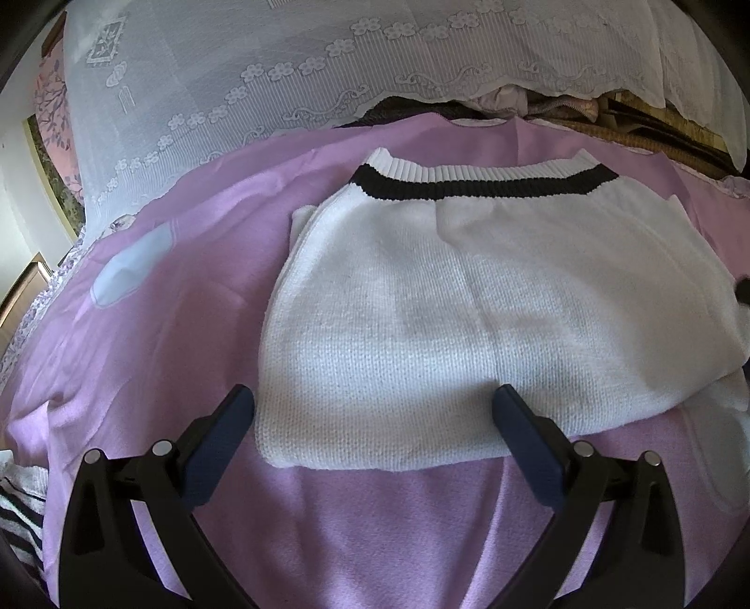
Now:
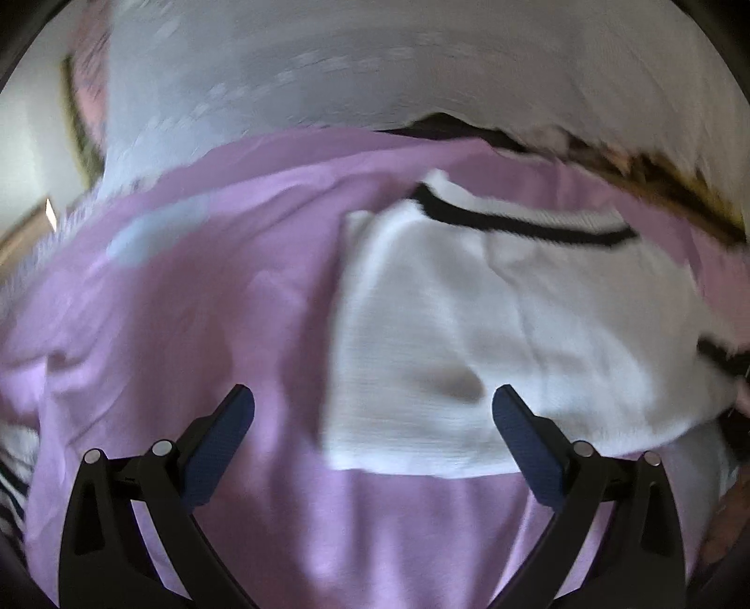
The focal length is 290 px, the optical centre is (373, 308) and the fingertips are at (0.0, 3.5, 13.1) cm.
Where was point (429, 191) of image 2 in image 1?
[372, 171]
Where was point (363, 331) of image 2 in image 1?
[291, 323]
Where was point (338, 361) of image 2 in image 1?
[267, 356]
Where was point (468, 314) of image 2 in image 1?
[407, 288]
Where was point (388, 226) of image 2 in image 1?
[327, 214]
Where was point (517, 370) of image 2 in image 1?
[461, 341]
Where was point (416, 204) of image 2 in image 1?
[357, 186]
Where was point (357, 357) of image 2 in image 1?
[285, 350]
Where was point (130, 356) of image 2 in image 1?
[111, 383]
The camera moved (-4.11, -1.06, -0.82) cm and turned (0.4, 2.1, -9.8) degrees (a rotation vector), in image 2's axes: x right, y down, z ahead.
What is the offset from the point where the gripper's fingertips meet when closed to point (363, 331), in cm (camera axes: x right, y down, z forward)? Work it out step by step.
In image 1: (291, 323)
Lens distortion: small
Without the rotation = (291, 323) rotated by (-0.4, -2.1, 9.8) degrees = (278, 310)
Disparity in x = 278 - 363 = -85 px
Pixels from centre = 278 - 373 = -95 px
Depth = (focal length × move right - pixels from centre × move ahead) / disparity = (290 × (-4.11) - (-95) × (-0.82)) / (-85) = (-1191.9 - 77.9) / (-85) = -1269.8 / (-85) = 14.9 cm
Right of the camera = (x - centre x) × depth / focal length = (363 - 373) × 14.9 / 290 = -0.5 cm
Down from the camera = (y - centre y) × depth / focal length = (331 - 308) × 14.9 / 290 = 1.2 cm
Offset = (right, down, depth) - fingertips = (-0.5, 1.2, 14.9) - (0.0, 3.5, 13.1) = (-0.5, -2.3, 1.8) cm
Between the fingers? no
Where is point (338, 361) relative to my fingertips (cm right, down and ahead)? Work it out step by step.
In image 1: (267, 356)
Lens distortion: small
Without the rotation = (267, 356) rotated by (-0.4, -2.1, 9.8) degrees = (248, 339)
Disparity in x = 248 - 338 = -90 px
Pixels from centre = 248 - 373 = -125 px
Depth = (focal length × move right - pixels from centre × move ahead) / disparity = (290 × (-4.11) - (-125) × (-0.82)) / (-90) = (-1191.9 - 102.5) / (-90) = -1294.4 / (-90) = 14.4 cm
Right of the camera = (x - centre x) × depth / focal length = (338 - 373) × 14.4 / 290 = -1.7 cm
Down from the camera = (y - centre y) × depth / focal length = (361 - 308) × 14.4 / 290 = 2.6 cm
Offset = (right, down, depth) - fingertips = (-1.7, 2.6, 14.4) - (0.0, 3.5, 13.1) = (-1.7, -0.9, 1.3) cm
Between the fingers? maybe
